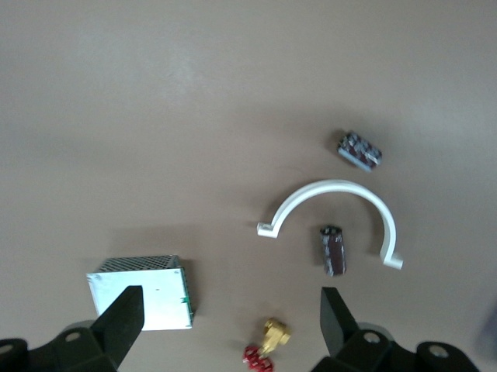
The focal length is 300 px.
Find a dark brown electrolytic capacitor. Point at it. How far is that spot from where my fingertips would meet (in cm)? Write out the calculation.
Where the fingertips would meet: pixel (232, 302), depth ≈ 16.4 cm
Dark brown electrolytic capacitor: pixel (331, 238), depth ≈ 39.0 cm
Forward = object depth − fingertip depth = 39.0 − 16.4 = 22.6 cm
Right of the fingertips ≈ 11.5 cm
Down from the fingertips ≈ 0.1 cm
Total distance = √(forward² + right² + down²) = √(22.6² + 11.5² + 0.1²) = 25.4 cm
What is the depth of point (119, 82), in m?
0.365
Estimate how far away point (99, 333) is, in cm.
11.3
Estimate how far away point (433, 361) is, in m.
0.091
